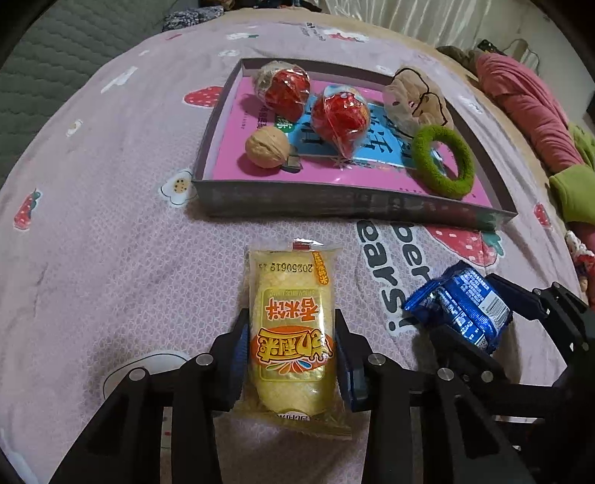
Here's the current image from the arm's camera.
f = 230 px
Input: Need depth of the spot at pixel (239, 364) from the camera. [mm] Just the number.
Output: 81
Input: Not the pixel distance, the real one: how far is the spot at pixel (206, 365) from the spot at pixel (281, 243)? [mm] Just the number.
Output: 95
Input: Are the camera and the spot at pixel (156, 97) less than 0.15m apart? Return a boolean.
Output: False
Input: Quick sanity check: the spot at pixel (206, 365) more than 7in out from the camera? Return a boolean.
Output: False
